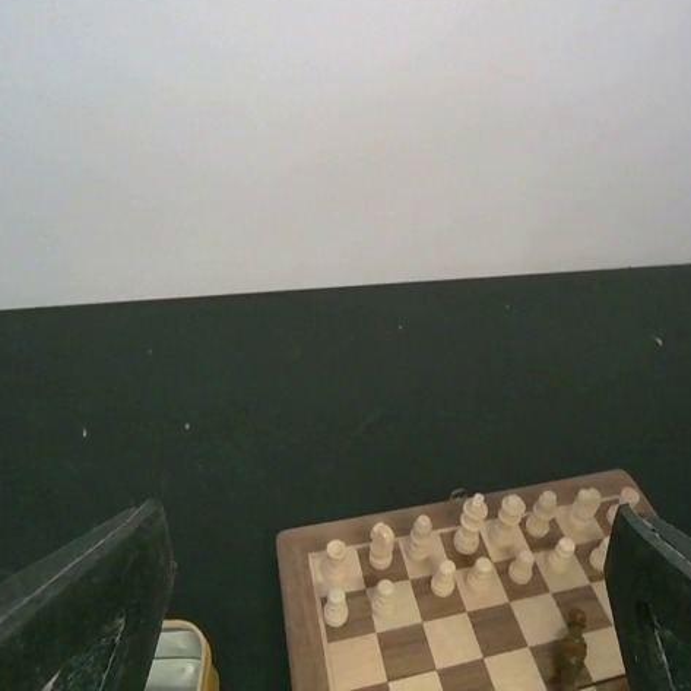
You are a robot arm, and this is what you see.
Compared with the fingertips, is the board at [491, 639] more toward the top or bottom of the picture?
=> bottom
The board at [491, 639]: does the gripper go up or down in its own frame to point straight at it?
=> down
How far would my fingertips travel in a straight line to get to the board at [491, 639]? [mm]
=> 313 mm
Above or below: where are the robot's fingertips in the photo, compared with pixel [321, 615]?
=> above
